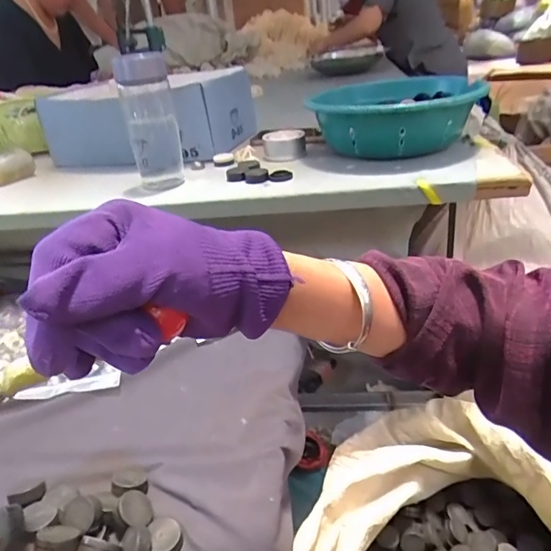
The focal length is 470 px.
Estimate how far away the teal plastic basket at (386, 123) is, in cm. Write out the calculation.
Edge pixels: (306, 106), (489, 87)
Physical span ≈ 27.8 cm
Apparent span = √((489 − 306)² + (106 − 87)²) = 184 px
Distance from the camera = focal length × physical span ÷ apparent span = 470 × 27.8 ÷ 184 = 71.0 cm
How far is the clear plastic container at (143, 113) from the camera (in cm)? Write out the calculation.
Edge pixels: (136, 52), (163, 190)
Physical span ≈ 19.6 cm
Apparent span = √((163 − 136)² + (190 − 52)²) = 141 px
Distance from the camera = focal length × physical span ÷ apparent span = 470 × 19.6 ÷ 141 = 65.3 cm
